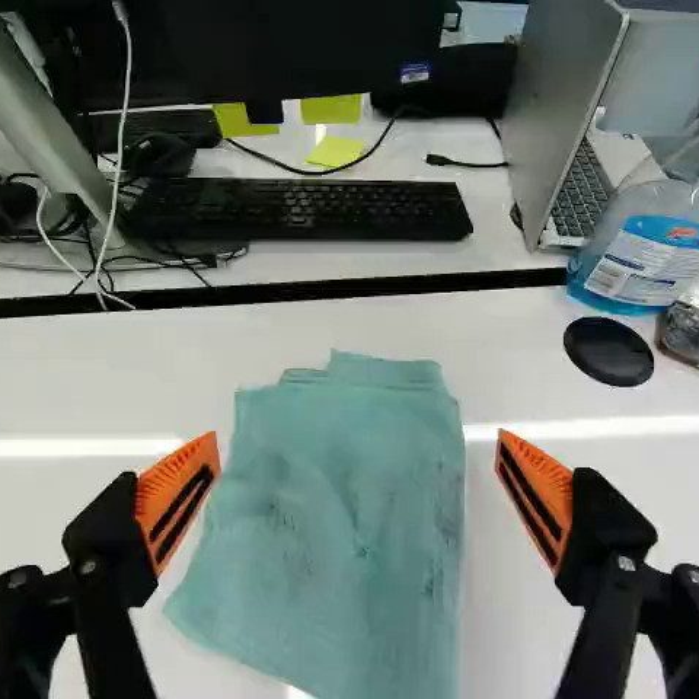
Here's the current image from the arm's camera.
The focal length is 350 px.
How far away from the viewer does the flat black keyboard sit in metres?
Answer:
0.445
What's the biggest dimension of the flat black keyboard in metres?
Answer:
0.433
